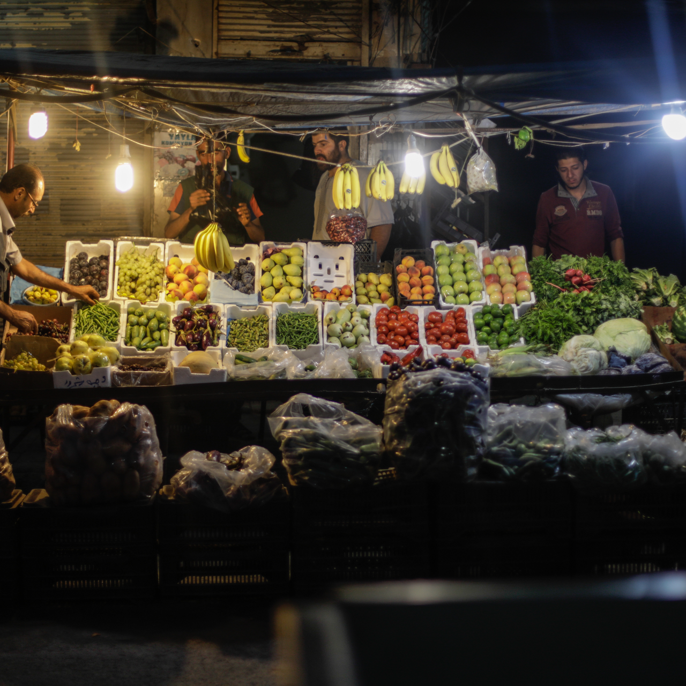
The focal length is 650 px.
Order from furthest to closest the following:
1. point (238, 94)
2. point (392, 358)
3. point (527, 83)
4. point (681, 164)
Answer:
point (681, 164) > point (392, 358) > point (238, 94) > point (527, 83)

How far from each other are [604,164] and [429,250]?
472 cm

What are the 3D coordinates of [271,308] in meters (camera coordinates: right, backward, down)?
(-0.75, -6.88, -0.36)

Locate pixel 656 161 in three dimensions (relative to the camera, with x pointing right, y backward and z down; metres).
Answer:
(4.97, -10.37, -2.88)

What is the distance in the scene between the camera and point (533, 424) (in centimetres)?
351

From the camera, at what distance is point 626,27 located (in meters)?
9.59

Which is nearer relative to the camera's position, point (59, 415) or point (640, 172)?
point (59, 415)

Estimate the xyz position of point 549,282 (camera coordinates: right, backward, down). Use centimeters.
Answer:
(226, -717, -66)

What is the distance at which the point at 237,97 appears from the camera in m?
5.38

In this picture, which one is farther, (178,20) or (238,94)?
(178,20)

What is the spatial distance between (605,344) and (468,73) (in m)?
3.06

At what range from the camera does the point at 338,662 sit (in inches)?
41.7

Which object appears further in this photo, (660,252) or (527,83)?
(660,252)

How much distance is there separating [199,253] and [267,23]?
4.86 meters

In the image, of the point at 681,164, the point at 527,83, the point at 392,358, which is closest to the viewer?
the point at 527,83

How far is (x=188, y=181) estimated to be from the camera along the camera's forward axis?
8.26m

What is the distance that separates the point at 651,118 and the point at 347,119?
132 inches

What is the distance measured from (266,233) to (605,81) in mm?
6341

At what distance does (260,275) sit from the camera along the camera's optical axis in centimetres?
722

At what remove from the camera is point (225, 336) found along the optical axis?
667cm

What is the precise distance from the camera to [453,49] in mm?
9867

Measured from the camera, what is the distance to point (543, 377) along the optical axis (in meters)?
4.50

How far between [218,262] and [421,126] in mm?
3833
